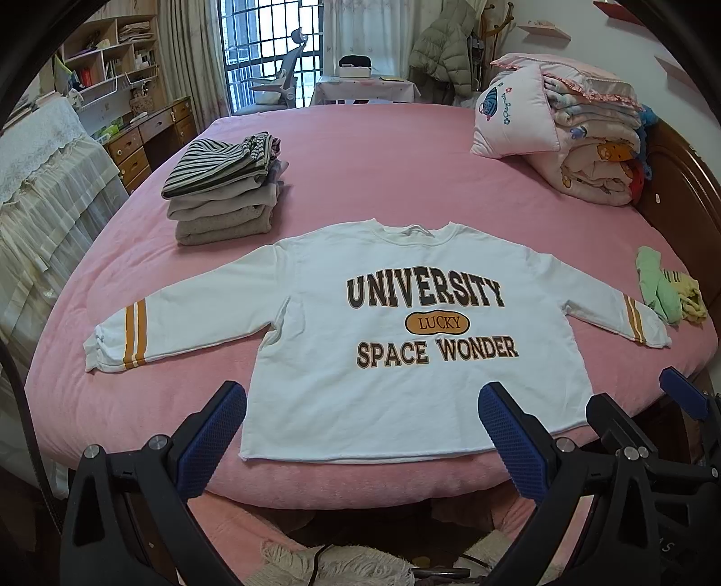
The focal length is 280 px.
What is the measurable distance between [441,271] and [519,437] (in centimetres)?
41.5

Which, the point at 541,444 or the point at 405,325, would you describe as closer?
the point at 541,444

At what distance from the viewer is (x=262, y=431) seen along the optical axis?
0.943ft

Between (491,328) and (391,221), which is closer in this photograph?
(491,328)

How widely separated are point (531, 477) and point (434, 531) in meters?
0.708

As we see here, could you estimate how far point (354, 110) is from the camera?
1179 millimetres

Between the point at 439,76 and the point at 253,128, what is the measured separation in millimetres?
1535

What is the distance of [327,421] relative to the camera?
301 millimetres

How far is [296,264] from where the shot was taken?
0.460m

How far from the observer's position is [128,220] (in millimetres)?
579

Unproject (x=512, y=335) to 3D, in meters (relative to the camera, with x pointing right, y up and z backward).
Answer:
(0.238, -0.044, -0.382)

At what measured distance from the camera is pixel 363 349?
1.206 feet

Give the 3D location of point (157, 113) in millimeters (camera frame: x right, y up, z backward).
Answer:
(-1468, 1408, -1235)

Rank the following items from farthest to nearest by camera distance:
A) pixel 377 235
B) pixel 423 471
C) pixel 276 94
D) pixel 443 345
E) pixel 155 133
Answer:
1. pixel 276 94
2. pixel 155 133
3. pixel 377 235
4. pixel 443 345
5. pixel 423 471

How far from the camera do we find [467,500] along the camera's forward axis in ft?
1.518

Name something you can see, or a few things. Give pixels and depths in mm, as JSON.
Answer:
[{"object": "pink bed", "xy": [370, 162], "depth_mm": 744}, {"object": "pillow", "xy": [521, 116], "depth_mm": 635}, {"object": "white sweatshirt", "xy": [405, 378], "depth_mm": 339}]

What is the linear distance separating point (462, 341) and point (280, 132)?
107.7cm

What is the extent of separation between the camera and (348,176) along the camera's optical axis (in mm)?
685
